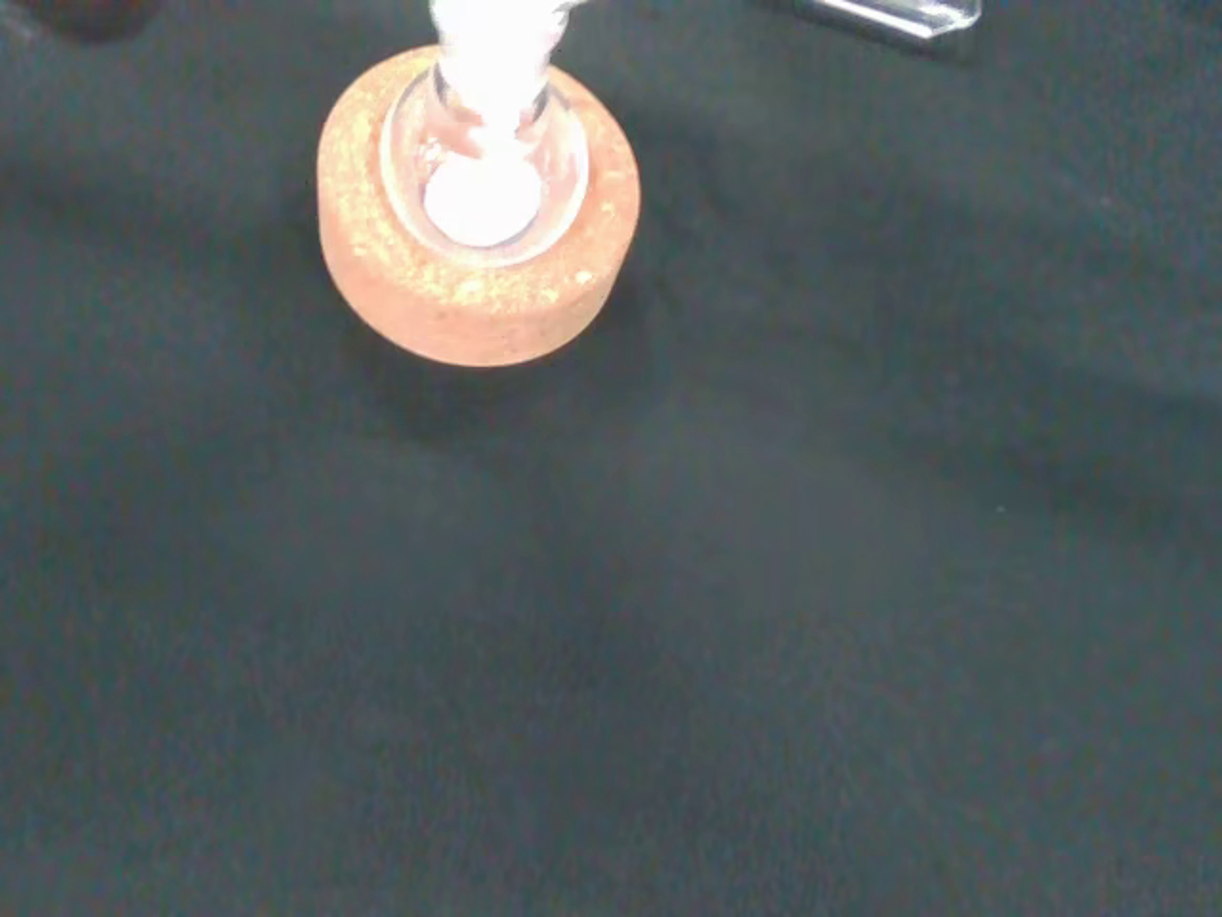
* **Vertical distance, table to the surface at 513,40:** 8.9 centimetres.
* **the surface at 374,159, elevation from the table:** 3.0 centimetres.
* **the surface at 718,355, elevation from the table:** 0.0 centimetres.
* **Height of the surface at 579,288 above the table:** 2.8 centimetres.
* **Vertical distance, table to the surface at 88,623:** 0.0 centimetres.
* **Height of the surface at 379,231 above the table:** 2.9 centimetres.
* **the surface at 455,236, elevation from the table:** 3.1 centimetres.
